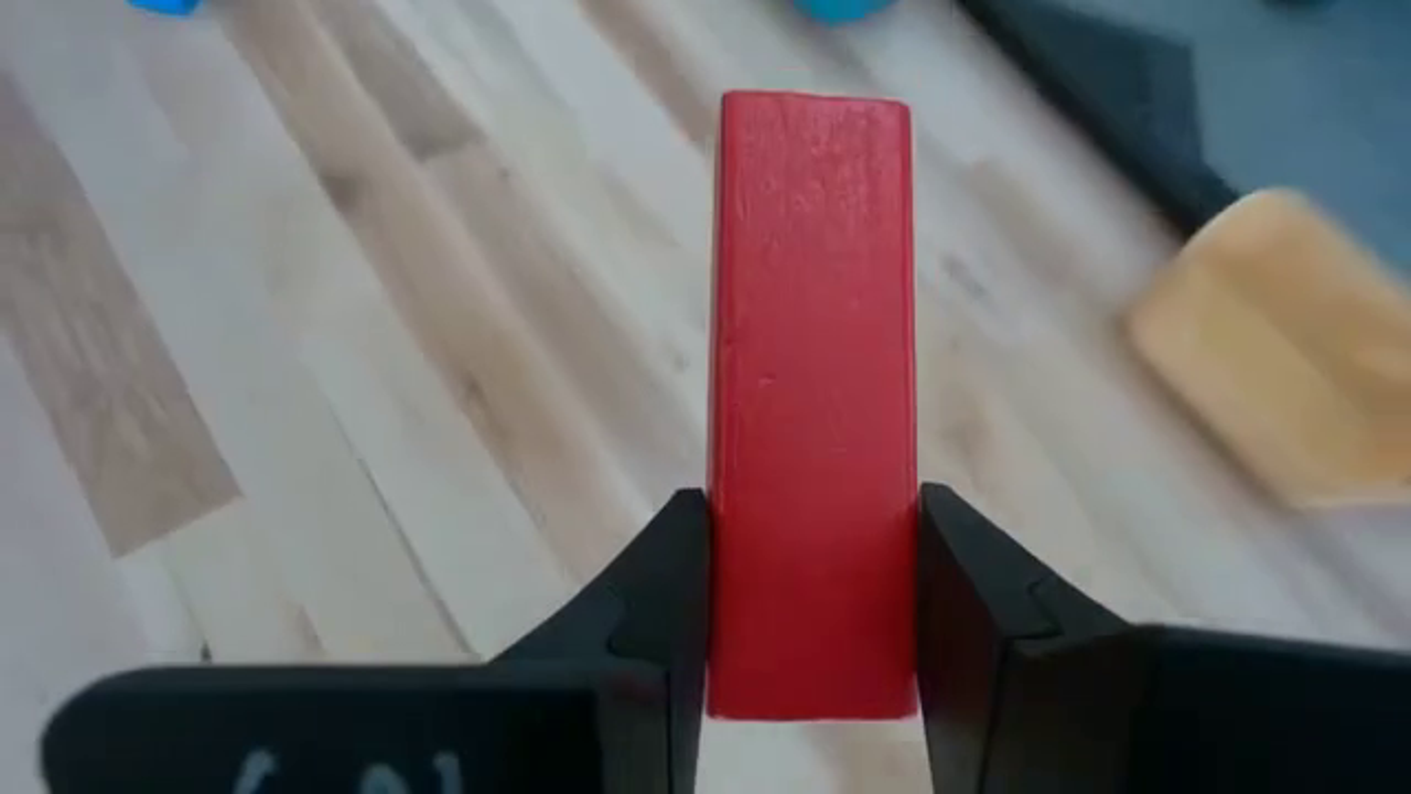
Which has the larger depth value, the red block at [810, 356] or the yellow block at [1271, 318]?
yellow block
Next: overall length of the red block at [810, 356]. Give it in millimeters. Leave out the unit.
86
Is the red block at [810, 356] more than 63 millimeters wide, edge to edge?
No
